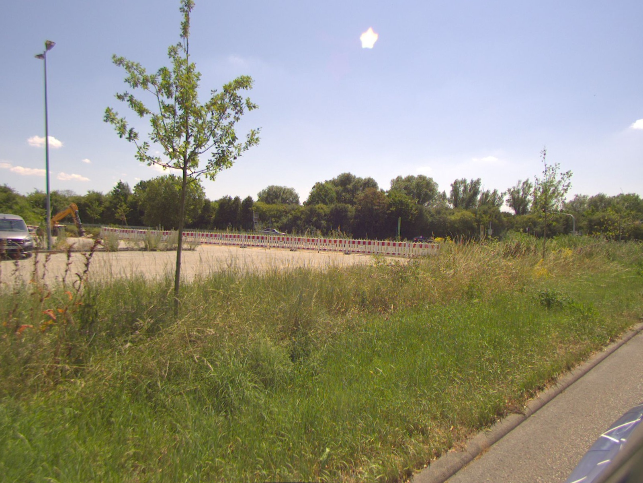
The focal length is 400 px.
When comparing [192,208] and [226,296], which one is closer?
[226,296]

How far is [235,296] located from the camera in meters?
6.17

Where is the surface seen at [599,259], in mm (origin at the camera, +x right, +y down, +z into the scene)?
(9984, 606, 15140)

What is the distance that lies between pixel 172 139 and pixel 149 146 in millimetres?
607

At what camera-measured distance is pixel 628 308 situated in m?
8.13

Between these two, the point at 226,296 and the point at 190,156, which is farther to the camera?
the point at 226,296

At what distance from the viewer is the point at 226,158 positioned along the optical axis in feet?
17.4

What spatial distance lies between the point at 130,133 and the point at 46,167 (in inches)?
743

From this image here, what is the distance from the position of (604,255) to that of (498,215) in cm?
6667

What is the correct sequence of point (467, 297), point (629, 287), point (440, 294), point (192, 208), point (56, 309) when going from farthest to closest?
point (192, 208) > point (629, 287) > point (467, 297) > point (440, 294) > point (56, 309)

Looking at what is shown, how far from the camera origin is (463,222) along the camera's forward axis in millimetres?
80416

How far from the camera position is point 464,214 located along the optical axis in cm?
7567

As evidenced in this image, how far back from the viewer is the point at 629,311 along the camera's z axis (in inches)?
315

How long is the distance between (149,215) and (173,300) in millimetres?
46243

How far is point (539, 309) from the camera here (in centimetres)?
682

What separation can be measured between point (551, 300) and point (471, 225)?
76701mm

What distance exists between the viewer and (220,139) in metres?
5.35

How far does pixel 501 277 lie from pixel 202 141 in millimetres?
6924

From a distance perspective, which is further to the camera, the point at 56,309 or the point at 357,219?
the point at 357,219

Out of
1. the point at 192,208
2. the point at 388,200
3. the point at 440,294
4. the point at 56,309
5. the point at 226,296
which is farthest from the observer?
the point at 388,200

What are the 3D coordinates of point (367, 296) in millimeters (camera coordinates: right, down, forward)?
(758, 887, 6814)

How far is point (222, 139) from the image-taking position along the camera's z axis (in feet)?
17.5

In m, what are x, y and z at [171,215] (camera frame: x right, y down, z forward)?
(-17.95, -2.96, 46.55)
